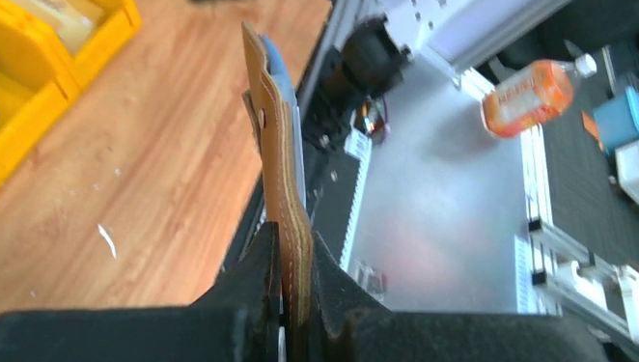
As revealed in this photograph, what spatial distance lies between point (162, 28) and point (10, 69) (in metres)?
0.187

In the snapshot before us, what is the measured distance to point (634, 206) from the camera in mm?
3485

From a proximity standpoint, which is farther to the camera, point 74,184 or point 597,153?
point 597,153

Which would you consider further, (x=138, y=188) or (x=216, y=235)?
(x=216, y=235)

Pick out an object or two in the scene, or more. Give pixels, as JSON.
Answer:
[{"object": "card holder", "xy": [276, 139]}]

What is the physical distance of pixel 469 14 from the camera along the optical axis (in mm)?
801

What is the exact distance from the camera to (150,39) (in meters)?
0.491

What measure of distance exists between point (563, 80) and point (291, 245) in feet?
2.634

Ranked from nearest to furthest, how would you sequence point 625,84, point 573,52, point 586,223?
point 573,52, point 586,223, point 625,84

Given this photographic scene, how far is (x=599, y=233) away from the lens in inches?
115.76

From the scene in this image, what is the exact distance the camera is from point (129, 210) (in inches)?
15.77

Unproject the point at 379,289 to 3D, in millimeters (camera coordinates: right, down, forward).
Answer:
(76, 139, 538)

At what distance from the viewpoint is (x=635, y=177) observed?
127.37 inches

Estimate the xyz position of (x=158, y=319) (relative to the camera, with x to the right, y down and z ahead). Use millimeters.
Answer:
(-13, 11, 33)

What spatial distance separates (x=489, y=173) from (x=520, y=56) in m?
1.692

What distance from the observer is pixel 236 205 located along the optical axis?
0.471m

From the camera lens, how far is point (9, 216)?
0.341m

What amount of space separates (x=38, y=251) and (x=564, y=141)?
3.567 m
